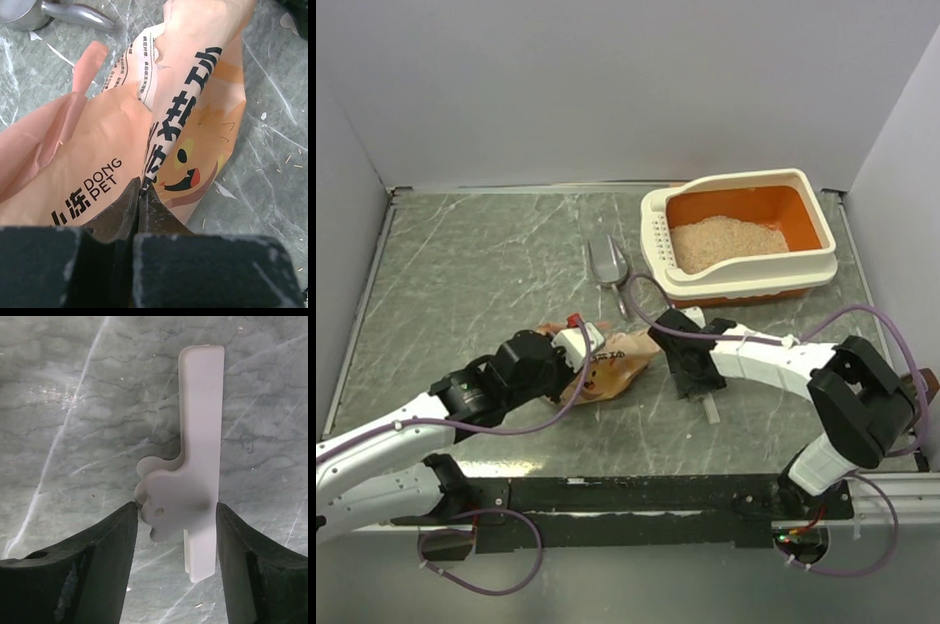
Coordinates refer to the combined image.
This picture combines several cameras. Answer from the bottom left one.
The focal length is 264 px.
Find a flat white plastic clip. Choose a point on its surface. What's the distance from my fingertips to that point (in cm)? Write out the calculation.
Where the fingertips would meet: pixel (175, 507), depth ≈ 14.9 cm
Flat white plastic clip: pixel (200, 416), depth ≈ 12.4 cm
Ahead = object depth - fingertip depth = 12.4 - 14.9 = -2.5 cm
Right of the fingertips ≈ 1.3 cm
Down from the fingertips ≈ -4.6 cm
Distance = √(ahead² + right² + down²) = √((-2.5)² + 1.3² + (-4.6)²) = 5.4 cm
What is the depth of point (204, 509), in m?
0.150
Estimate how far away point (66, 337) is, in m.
0.106
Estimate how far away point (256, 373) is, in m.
0.125
